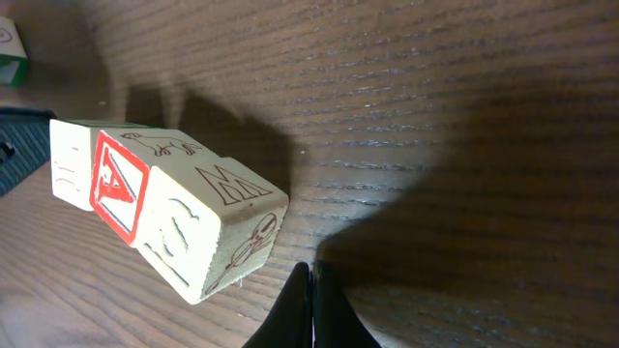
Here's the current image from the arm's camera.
Teleop here, how wide is the block @ [186, 203] so I can set the jaws (millimetres)? A rough figure will do. Reply in plain English.
Answer:
For the block @ [186, 203], the width is 39 mm.
what length is the block @ [186, 203]
(in millimetres) A rough figure will do. Reply in plain English.
Answer:
The maximum extent of the block @ [186, 203] is roughly 65 mm.
